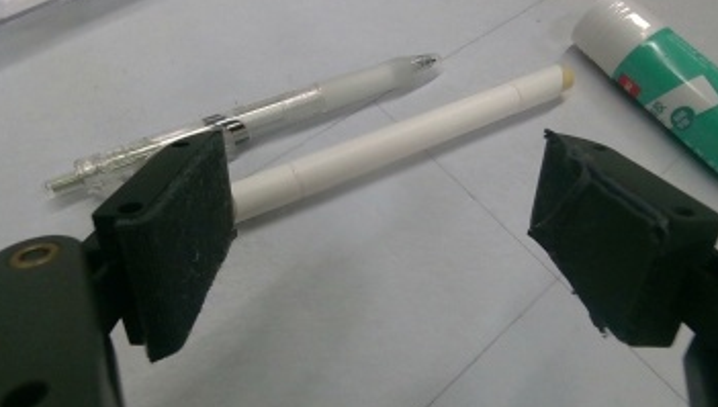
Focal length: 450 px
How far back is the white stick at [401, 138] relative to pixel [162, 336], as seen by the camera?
8.1 centimetres

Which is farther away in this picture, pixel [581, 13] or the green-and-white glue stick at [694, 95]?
Pixel [581, 13]

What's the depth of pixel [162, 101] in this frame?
16.6 centimetres

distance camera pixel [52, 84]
16.6 centimetres

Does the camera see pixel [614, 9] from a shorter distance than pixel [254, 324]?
No

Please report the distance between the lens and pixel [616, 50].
17.5 centimetres

